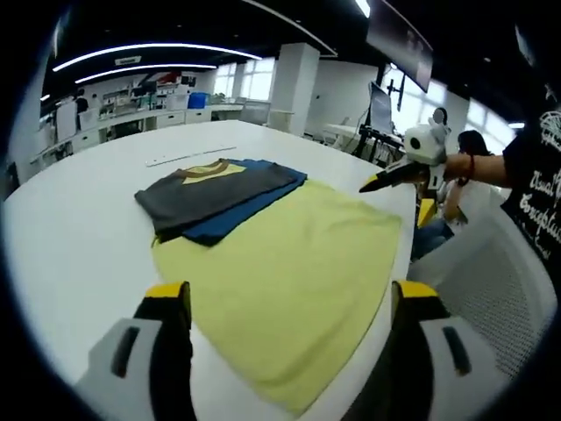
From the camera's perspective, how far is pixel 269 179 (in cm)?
39.2

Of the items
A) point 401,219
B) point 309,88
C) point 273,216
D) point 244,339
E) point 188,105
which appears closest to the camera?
point 244,339

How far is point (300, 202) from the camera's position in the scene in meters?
0.35

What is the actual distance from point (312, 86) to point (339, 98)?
76.2 centimetres

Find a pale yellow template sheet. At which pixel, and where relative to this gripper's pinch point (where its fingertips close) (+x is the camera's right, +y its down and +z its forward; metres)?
[289,263], offset (0.004, 0.018, 0.092)

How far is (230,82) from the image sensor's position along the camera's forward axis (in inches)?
206.49

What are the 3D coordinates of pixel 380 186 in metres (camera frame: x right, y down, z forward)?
(0.185, -0.040, 0.338)

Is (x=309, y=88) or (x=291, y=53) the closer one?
(x=291, y=53)

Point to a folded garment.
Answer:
(219, 189)

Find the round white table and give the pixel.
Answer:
(79,219)

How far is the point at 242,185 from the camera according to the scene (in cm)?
35.1

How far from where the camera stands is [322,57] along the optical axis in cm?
379.1

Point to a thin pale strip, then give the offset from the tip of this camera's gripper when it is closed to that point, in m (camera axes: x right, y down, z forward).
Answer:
(188, 157), offset (-0.283, -0.190, 0.338)

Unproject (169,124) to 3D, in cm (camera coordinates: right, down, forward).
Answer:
(-148.6, -101.4, 179.4)

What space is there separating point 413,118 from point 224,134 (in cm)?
451.1

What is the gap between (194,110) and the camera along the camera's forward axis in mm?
1965

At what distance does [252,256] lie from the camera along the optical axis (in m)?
0.21

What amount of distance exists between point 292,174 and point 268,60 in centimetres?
593.5

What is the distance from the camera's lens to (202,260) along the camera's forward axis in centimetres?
19.2

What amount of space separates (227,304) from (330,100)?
5.08 meters

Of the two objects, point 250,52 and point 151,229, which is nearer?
point 151,229
